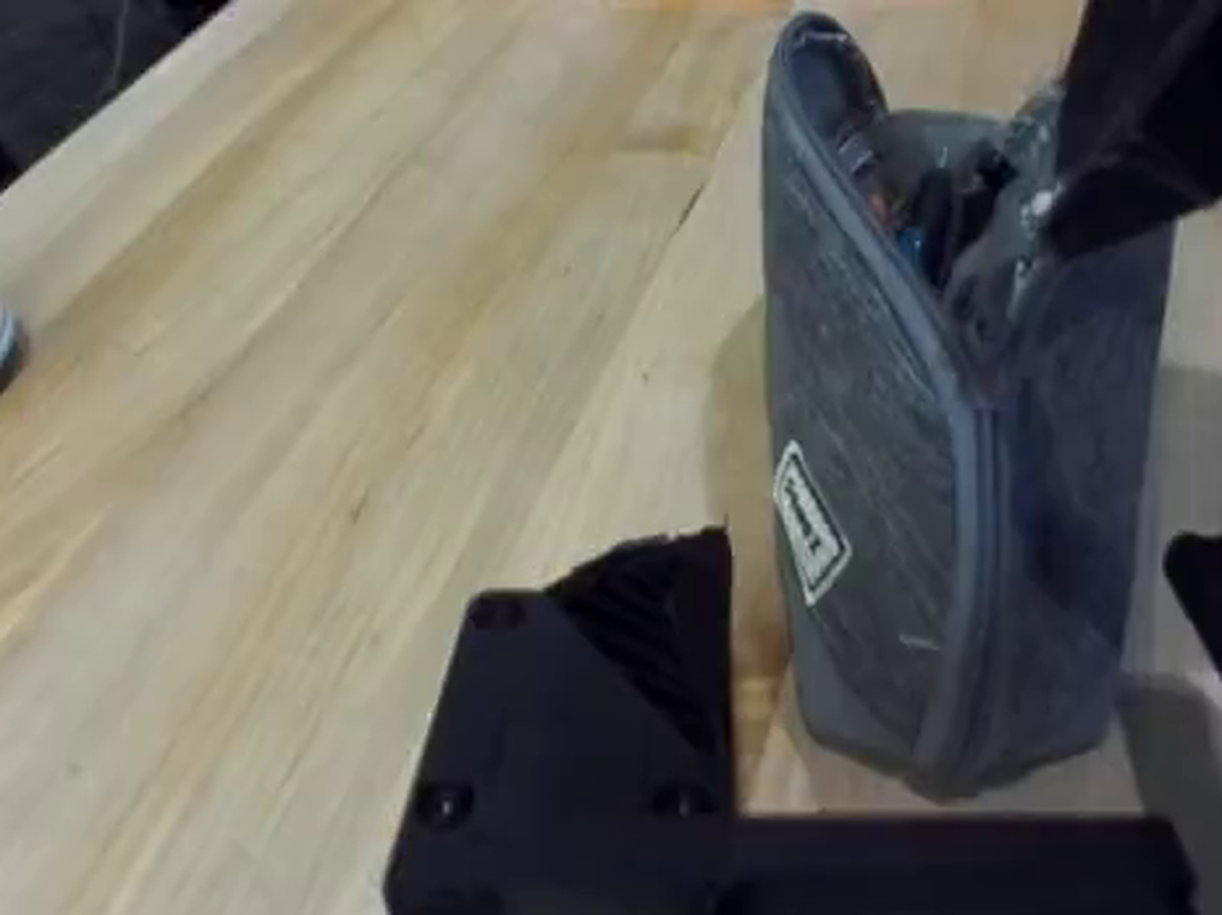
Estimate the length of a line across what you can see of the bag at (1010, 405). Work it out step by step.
True size: about 9.1 cm
Edge pixels: (769, 405), (1149, 405)
Size in the image = 1149 - 769 = 380 px
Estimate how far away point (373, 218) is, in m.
0.40
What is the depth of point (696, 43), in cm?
46.6
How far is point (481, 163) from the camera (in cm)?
41.8
